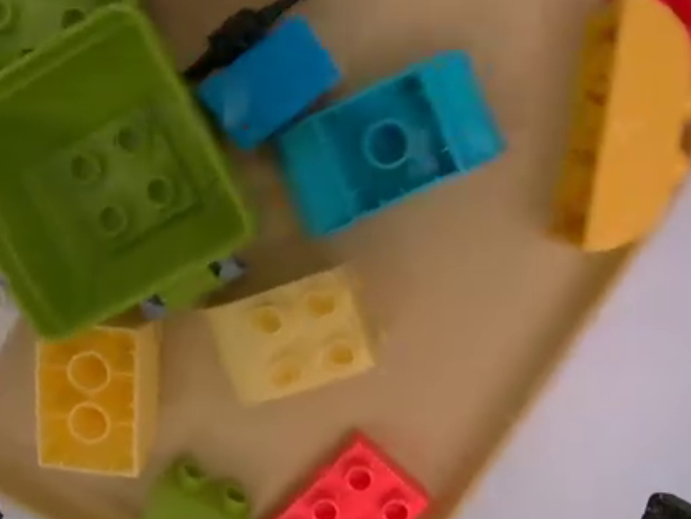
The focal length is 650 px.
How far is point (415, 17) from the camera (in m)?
0.19
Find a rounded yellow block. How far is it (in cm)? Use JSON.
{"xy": [640, 123], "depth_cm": 16.2}
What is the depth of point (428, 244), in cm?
20.3
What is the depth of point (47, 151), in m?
0.18
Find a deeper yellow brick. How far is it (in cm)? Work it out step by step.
Pixel: (98, 397)
Endpoints: (35, 401), (158, 401)
Size in the image = 158 − 35 = 123 px
Real size ≈ 3.7 cm
Depth = focal length × real size ÷ size in the image = 650 × 3.7 ÷ 123 = 19.6 cm
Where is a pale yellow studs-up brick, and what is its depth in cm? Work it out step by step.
Pixel: (290, 337)
Endpoints: (221, 362), (361, 315)
Size in the image = √((361 − 221)² + (362 − 315)²) = 148 px
Real size ≈ 4.6 cm
Depth = focal length × real size ÷ size in the image = 650 × 4.6 ÷ 148 = 20.2 cm
